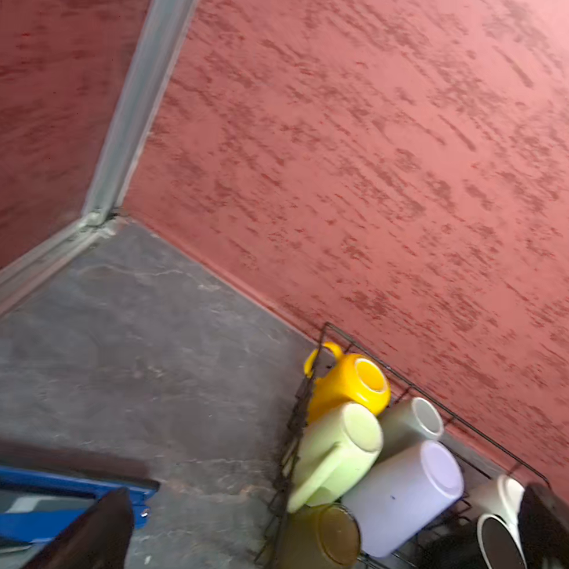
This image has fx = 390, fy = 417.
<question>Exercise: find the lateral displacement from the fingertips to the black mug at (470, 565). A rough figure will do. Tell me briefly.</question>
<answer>Just about 16 cm to the right.</answer>
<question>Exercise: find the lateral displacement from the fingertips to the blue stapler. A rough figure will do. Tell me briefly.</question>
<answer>Just about 24 cm to the left.</answer>
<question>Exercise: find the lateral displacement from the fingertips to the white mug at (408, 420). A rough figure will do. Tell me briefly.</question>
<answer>Just about 11 cm to the right.</answer>
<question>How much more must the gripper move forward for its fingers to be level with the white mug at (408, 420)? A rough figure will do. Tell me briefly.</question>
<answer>The white mug at (408, 420): 31 cm.</answer>
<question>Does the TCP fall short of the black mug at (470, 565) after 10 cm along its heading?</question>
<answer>yes</answer>
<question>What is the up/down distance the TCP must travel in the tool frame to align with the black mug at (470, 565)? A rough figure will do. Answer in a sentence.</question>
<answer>Go 36 cm down.</answer>
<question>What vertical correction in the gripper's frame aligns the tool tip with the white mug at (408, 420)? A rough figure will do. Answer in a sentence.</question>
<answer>Go 28 cm down.</answer>
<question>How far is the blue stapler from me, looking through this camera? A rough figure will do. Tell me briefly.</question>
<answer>About 31 cm from the camera.</answer>
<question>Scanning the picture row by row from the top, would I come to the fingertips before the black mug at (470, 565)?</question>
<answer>Yes.</answer>
